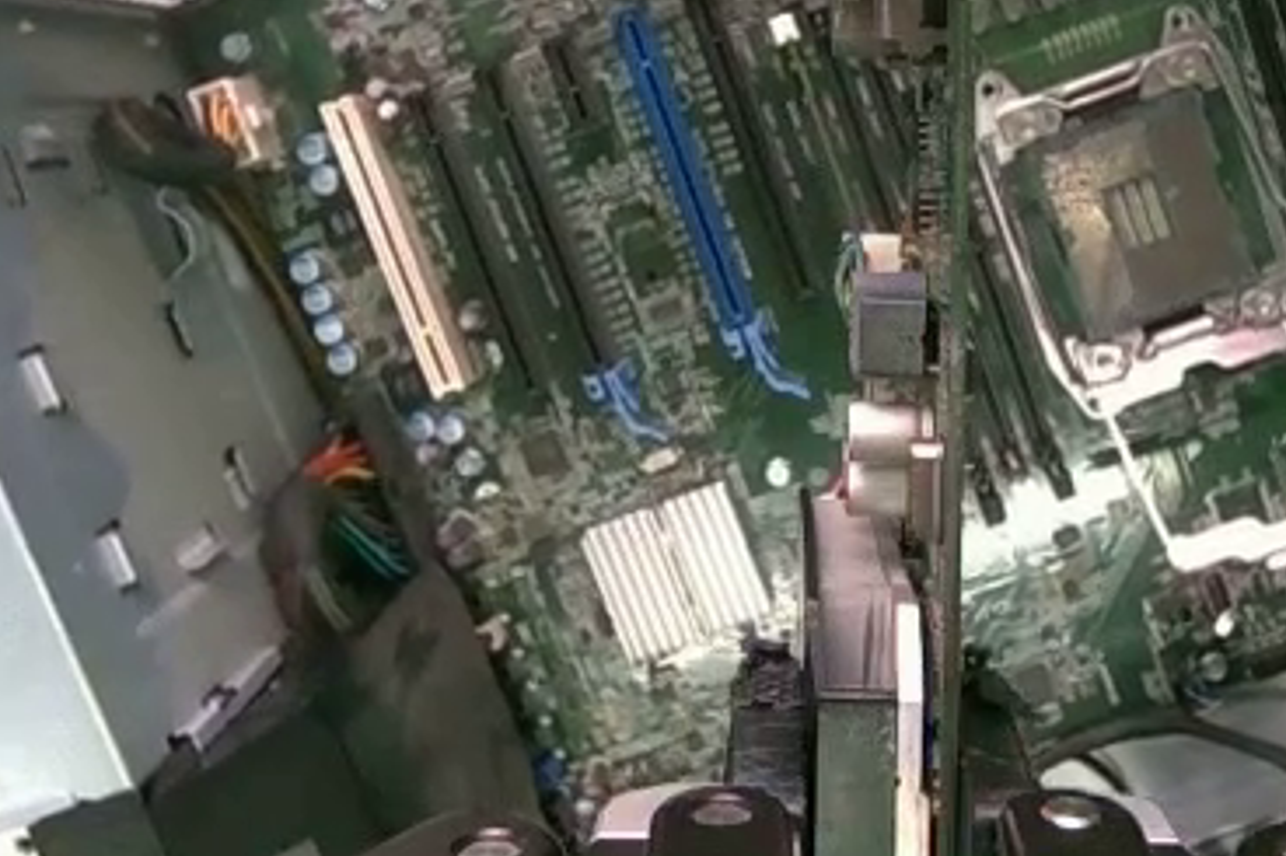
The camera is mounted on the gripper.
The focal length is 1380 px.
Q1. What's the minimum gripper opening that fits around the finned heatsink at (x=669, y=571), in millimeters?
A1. 44

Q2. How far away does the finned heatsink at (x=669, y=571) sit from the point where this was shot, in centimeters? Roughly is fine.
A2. 39

